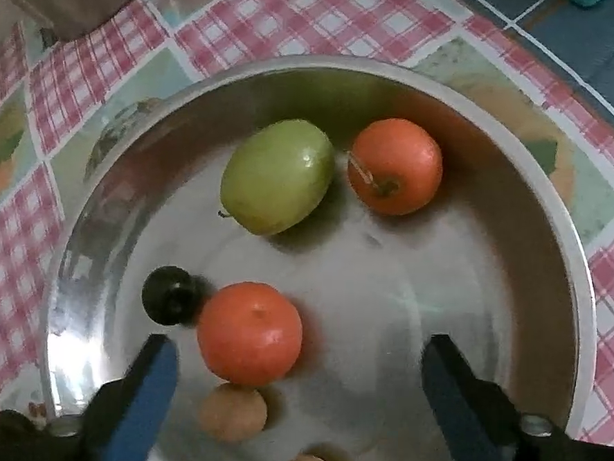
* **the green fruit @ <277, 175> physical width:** 49 mm.
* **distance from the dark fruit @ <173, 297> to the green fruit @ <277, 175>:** 72 mm.
